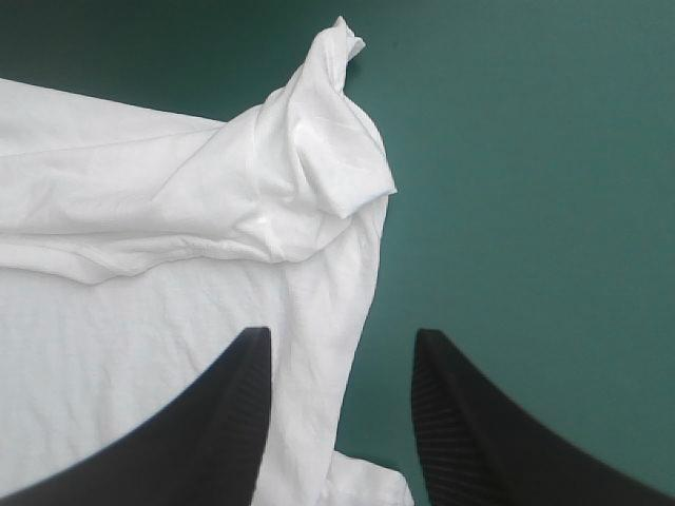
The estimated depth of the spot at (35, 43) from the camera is 16.9 in.
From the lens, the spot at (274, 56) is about 16.8 in away.
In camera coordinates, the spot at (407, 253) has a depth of 15.1 in.
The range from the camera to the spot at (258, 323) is 14.6 in.
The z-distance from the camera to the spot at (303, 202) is 15.0 in.
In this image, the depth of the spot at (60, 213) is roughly 14.5 in.
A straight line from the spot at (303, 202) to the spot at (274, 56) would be 5.2 in long.
